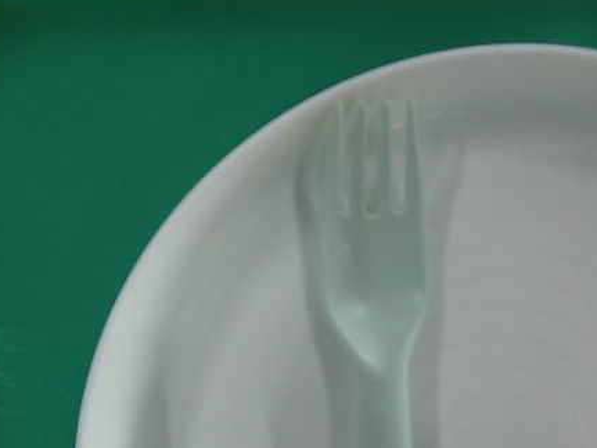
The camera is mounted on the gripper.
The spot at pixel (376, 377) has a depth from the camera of 6 inches.
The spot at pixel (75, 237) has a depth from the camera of 6 inches.
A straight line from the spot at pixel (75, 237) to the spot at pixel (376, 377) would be 3 inches long.
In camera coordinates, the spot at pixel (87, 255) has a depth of 6 inches.
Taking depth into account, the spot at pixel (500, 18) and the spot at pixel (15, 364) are 6 inches apart.
